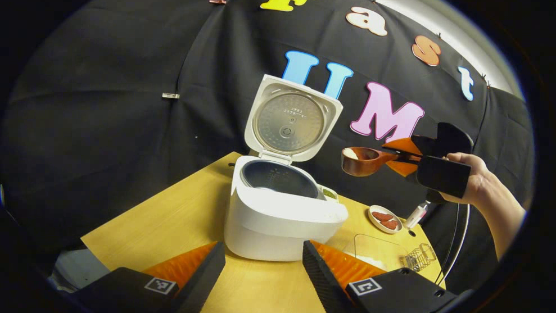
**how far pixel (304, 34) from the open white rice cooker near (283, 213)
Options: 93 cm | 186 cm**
93 cm

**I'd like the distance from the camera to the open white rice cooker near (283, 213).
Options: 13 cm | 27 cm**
27 cm

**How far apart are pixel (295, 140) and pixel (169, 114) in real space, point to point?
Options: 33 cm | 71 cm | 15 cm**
71 cm

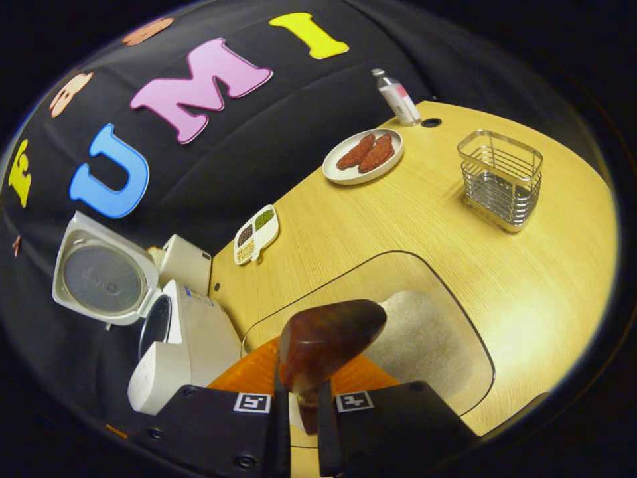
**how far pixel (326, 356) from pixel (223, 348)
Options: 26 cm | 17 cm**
26 cm

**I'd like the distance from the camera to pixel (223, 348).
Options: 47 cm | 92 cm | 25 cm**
25 cm

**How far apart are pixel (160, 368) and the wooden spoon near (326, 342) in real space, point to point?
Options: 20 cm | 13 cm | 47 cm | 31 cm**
20 cm

